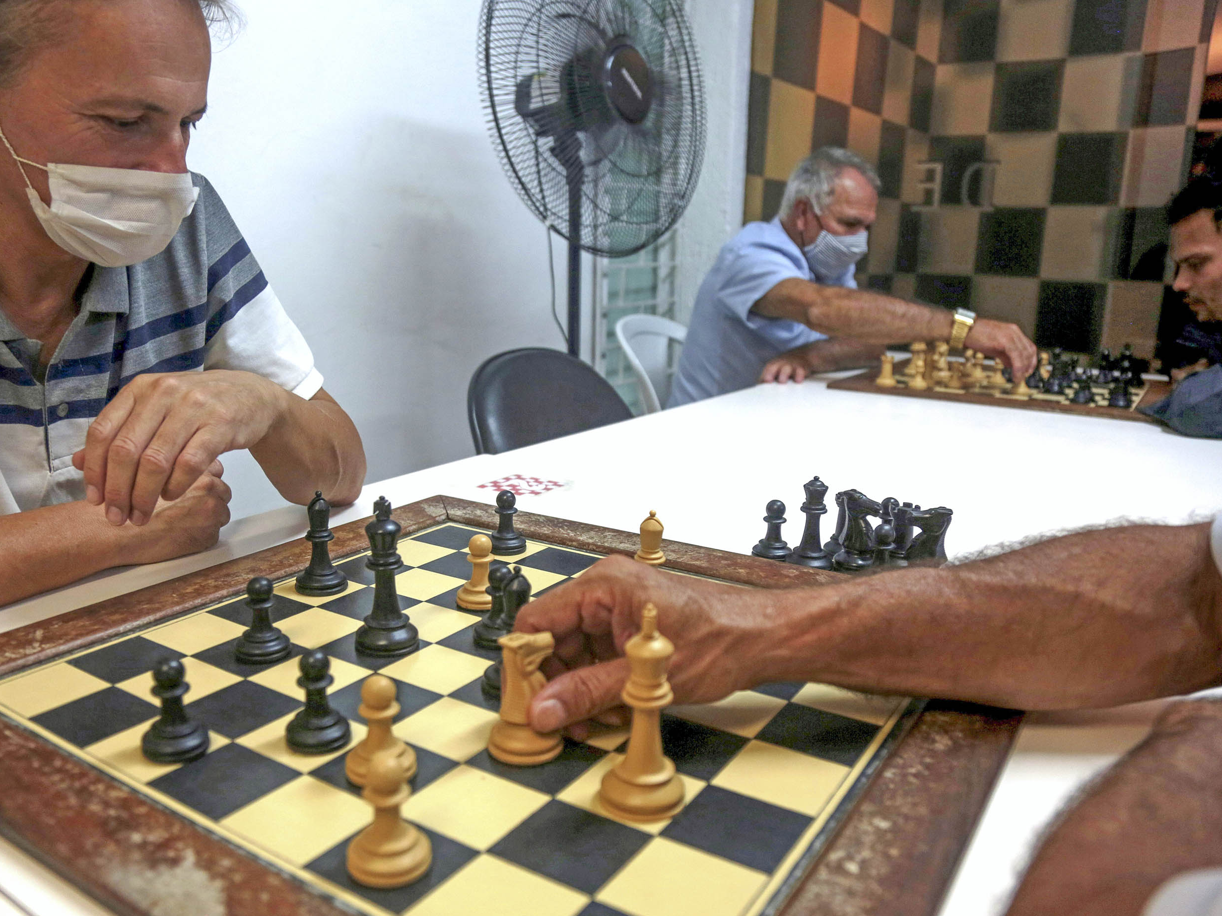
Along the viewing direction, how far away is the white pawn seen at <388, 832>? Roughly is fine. It's about 46 cm away.
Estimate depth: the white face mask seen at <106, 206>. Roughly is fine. That's 80 cm.
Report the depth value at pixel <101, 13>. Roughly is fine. That's 74 cm.
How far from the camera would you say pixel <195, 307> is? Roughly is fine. It's roughly 95 cm from the lens.
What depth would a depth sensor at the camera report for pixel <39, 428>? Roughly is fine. Close to 85 cm.
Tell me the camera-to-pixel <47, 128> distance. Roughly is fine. It's roughly 78 cm from the lens.
